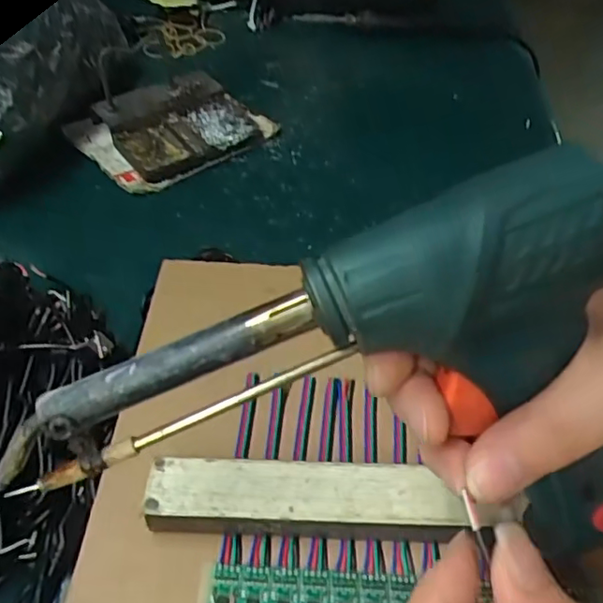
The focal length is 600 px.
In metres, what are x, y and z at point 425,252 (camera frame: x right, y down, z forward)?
(0.033, -0.013, 0.160)

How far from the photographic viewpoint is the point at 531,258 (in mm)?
156

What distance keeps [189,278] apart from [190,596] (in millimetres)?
183

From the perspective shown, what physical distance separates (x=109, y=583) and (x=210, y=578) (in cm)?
4.1

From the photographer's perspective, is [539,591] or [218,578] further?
[218,578]

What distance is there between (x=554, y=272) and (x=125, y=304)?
0.293 metres

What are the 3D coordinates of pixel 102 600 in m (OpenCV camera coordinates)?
(-0.080, 0.120, 0.240)

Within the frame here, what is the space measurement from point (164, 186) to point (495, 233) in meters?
0.361

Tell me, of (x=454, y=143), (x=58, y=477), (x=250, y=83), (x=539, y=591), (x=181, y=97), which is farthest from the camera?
(x=454, y=143)

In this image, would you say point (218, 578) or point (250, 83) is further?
point (250, 83)

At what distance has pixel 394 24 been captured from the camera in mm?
651

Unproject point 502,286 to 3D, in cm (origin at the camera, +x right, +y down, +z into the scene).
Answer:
(5.3, -0.4, 15.7)

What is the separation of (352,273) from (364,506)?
5.14 inches

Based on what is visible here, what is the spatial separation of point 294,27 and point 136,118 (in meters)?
0.251

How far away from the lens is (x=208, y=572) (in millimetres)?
247

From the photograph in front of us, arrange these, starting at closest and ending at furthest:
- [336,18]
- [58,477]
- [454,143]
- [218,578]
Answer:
[58,477], [218,578], [336,18], [454,143]

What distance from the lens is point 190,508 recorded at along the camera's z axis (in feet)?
0.809

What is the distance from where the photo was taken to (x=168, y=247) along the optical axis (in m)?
0.429

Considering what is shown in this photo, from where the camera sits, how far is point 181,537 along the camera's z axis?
0.837 ft

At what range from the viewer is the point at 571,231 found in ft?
0.505

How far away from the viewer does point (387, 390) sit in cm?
18.3

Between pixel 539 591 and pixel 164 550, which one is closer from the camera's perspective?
pixel 539 591

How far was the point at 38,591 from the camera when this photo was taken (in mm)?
264
